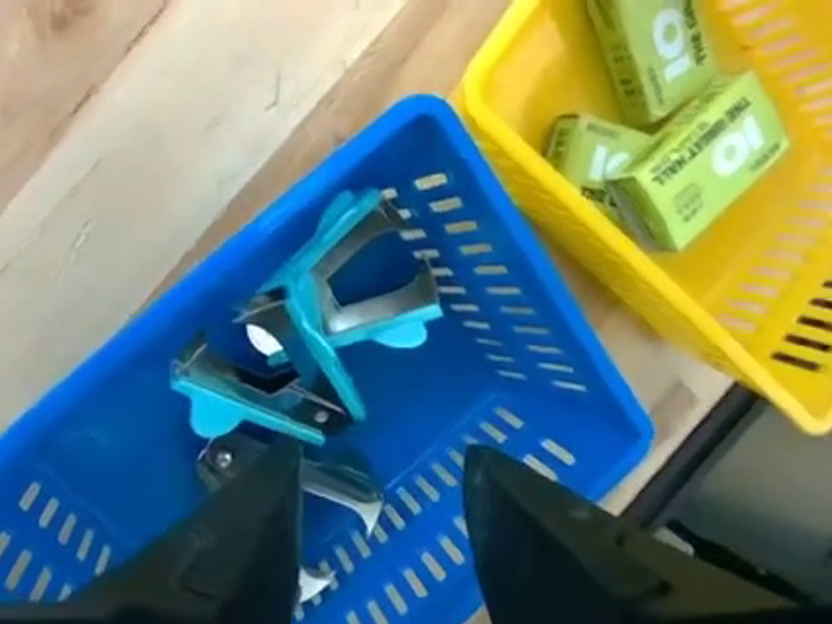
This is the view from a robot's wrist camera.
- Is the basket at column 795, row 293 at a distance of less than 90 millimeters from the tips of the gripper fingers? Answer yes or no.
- no
